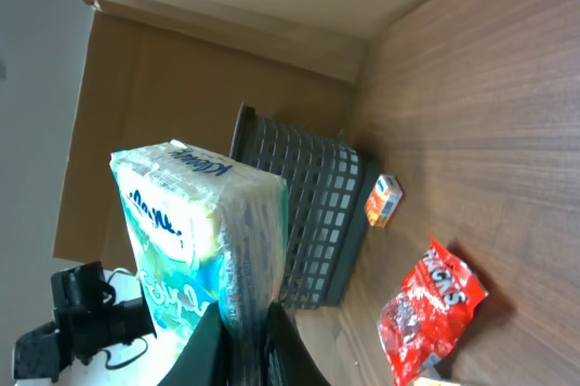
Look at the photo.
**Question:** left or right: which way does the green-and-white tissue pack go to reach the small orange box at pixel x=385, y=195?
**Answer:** Right

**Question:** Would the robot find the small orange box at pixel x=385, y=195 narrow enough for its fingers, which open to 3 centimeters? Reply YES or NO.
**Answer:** NO

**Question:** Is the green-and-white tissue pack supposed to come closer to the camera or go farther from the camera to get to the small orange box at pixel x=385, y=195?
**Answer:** Farther

